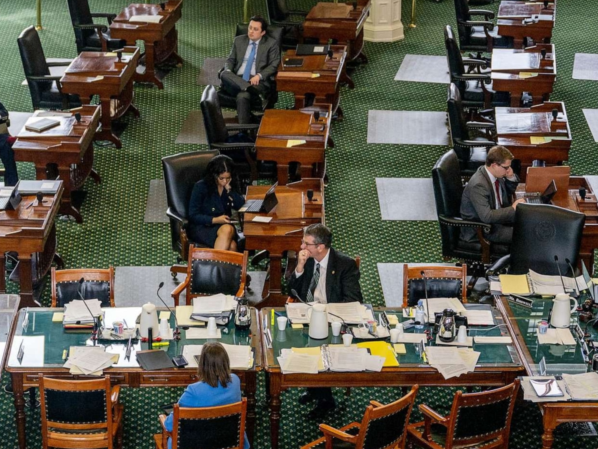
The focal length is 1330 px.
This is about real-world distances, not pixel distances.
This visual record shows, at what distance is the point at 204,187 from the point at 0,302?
2061 mm

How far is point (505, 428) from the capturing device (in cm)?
733

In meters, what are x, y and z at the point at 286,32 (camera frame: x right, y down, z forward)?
(-0.15, -2.08, 14.54)

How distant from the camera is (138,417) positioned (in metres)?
8.13

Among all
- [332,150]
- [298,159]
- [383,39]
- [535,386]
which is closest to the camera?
[535,386]

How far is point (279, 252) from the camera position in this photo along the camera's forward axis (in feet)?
30.4

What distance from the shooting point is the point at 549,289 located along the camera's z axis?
8.46m

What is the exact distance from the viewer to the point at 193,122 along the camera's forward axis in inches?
512

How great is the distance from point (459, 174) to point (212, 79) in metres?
5.07

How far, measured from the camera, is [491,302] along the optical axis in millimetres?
8742

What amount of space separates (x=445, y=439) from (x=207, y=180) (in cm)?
319

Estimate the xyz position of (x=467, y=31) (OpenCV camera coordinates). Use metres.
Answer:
(1.76, -2.03, 14.33)

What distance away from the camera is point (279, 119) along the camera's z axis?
11.0 m

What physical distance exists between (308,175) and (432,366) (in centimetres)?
367

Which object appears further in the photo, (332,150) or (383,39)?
(383,39)

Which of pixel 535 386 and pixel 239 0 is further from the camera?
pixel 239 0

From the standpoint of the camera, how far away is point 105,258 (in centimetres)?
1017

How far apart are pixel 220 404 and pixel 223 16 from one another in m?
10.2

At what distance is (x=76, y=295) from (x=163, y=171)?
9.18ft

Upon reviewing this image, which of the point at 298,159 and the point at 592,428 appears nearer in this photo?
the point at 592,428

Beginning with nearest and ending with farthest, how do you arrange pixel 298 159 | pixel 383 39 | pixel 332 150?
pixel 298 159 < pixel 332 150 < pixel 383 39

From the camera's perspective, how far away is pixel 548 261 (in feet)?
29.7

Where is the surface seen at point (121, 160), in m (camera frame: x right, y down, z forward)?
(-1.62, -0.59, 12.10)
